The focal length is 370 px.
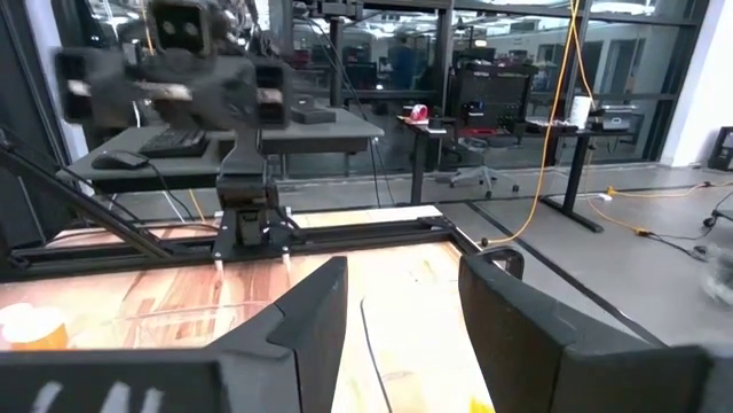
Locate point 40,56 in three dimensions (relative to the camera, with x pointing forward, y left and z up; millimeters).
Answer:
(2597, 2358, 1045)

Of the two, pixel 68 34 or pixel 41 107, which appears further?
pixel 68 34

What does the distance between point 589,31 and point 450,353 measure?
14.504ft

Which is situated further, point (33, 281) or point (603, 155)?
point (603, 155)

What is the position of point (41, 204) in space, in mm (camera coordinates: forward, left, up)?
(2234, 2025, 4)

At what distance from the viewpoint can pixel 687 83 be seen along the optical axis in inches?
164.83

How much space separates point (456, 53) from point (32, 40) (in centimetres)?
328.5

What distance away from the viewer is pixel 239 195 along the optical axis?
59.1 cm

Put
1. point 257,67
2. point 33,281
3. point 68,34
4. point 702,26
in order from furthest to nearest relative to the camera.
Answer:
point 702,26, point 68,34, point 33,281, point 257,67

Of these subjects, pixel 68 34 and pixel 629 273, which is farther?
pixel 68 34

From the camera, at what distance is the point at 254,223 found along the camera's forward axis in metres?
0.611

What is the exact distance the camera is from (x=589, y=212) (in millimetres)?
3100

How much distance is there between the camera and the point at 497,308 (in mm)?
80

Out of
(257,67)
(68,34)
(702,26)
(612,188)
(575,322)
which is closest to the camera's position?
(575,322)

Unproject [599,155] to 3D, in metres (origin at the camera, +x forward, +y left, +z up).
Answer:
(4.530, -2.744, 0.612)

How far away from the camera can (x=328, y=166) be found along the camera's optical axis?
3566mm

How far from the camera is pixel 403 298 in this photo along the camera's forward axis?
53.9cm

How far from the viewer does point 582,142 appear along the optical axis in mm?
2853

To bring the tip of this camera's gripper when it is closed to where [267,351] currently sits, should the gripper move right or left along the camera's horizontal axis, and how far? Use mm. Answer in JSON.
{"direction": "left", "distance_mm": 27}

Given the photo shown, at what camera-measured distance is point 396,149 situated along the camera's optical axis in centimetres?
357.8

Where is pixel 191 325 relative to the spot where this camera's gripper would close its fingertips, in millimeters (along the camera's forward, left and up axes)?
(364, 245, -134)

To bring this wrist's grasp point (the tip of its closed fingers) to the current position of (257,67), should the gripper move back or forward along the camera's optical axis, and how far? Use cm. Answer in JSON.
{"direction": "forward", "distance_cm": 19.7}

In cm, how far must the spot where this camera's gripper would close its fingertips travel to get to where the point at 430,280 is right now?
49.2

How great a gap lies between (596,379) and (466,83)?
229.4 centimetres

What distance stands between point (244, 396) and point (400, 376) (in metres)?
0.401

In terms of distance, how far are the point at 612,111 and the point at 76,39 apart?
4.094 m

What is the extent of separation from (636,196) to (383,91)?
2.588 metres
